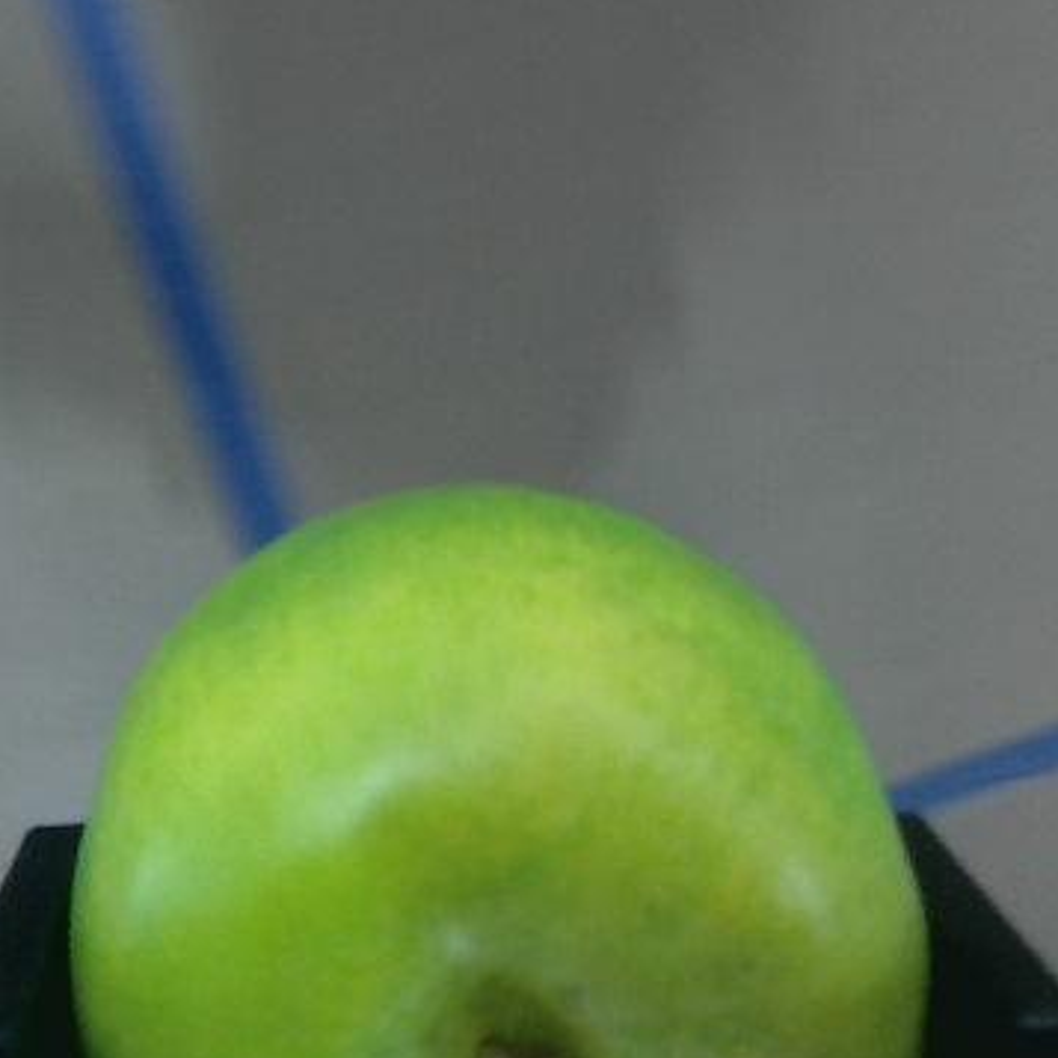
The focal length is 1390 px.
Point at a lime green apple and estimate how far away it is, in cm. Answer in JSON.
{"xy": [487, 792], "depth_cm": 12.3}
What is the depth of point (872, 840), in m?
0.129
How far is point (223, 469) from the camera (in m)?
0.236
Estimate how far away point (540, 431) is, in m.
0.238
